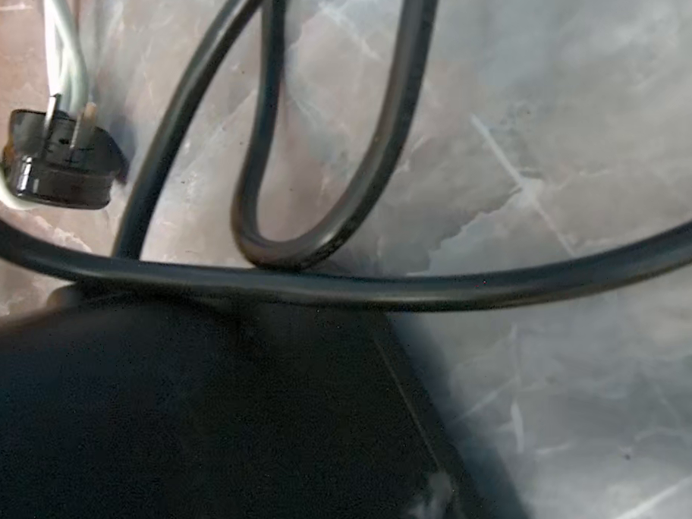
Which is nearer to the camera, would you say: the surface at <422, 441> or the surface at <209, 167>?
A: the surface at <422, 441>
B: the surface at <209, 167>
A
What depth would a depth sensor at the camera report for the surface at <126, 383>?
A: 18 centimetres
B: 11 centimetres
B
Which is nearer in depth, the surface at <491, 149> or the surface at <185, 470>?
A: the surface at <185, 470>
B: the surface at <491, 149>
A
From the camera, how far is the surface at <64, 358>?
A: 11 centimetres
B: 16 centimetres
A
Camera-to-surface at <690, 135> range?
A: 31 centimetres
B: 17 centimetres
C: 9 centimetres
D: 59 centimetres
C
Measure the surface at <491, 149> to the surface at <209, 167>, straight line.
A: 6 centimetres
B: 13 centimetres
B
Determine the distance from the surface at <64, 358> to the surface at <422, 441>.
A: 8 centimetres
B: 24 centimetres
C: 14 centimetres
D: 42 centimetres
A
